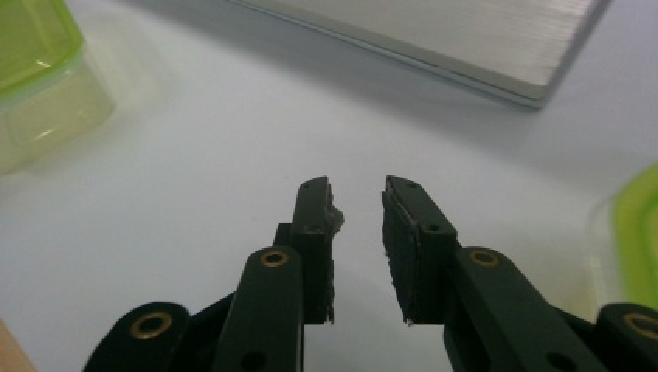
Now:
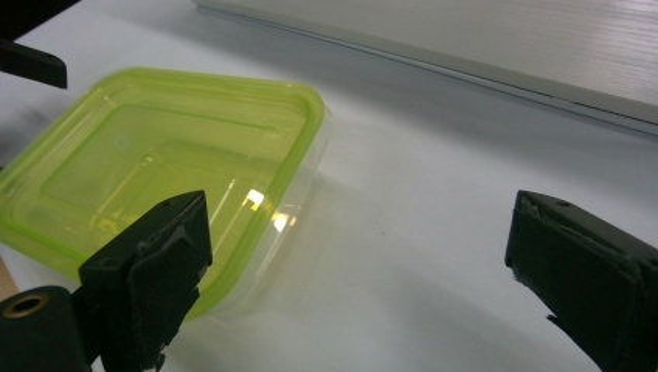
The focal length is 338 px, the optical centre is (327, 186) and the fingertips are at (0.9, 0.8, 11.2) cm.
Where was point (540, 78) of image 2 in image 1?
[427, 50]
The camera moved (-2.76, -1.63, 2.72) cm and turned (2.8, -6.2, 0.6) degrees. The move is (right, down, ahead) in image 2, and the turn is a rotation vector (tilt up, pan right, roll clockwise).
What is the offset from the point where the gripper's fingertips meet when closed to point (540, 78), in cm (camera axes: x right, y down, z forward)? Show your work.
In image 1: (427, 50)
Lens distortion: small
Corrected for the turn = (427, 50) rotated by (-2.8, 6.2, -0.6) degrees = (465, 63)
Disparity in x = 465 − 540 = -75 px
Pixels from centre = 465 − 327 = 138 px
Depth = (focal length × move right − pixels from centre × move ahead) ÷ disparity = (338 × (-2.76) − 138 × 2.72) ÷ (-75) = (-932.88 − 375.36) ÷ (-75) = -1308.24 ÷ (-75) = 17.4 cm
Right of the camera ≈ 11.1 cm
Down from the camera ≈ -5.7 cm
Offset = (right, down, depth) − fingertips = (11.1, -5.7, 17.4) − (0.9, 0.8, 11.2) = (10.2, -6.5, 6.2) cm
Between the fingers? no
